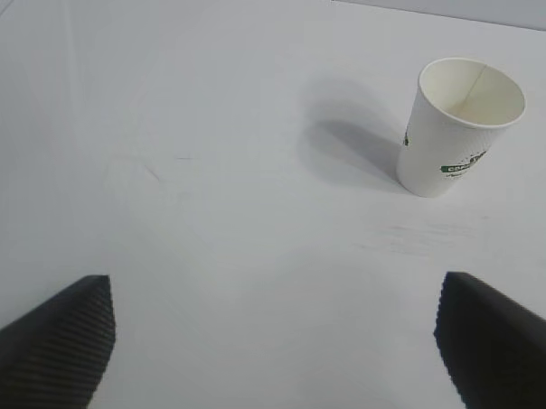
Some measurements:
nearer item, the surface at (415, 197) vs the surface at (61, 24) = The surface at (415, 197).
nearer item, the surface at (513, 52) vs the surface at (362, 115) = The surface at (362, 115).
direct distance the surface at (415, 197)–the surface at (17, 36) = 504 mm.
the surface at (23, 93) z distance from camera = 515 mm.
camera depth of the surface at (17, 36) = 572 mm.
